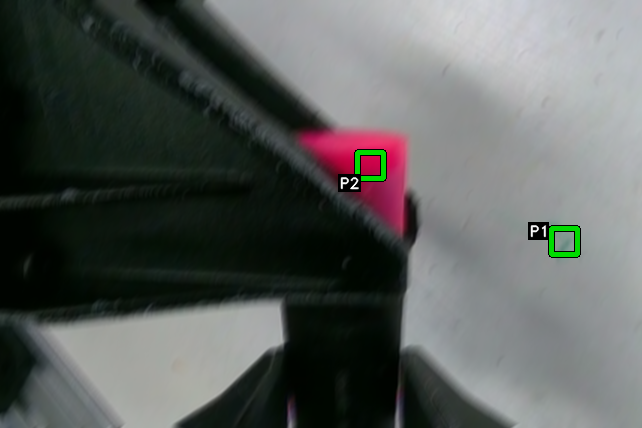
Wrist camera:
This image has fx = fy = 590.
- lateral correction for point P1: 8.6 cm right
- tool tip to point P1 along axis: 7.4 cm
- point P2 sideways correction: 0.5 cm right
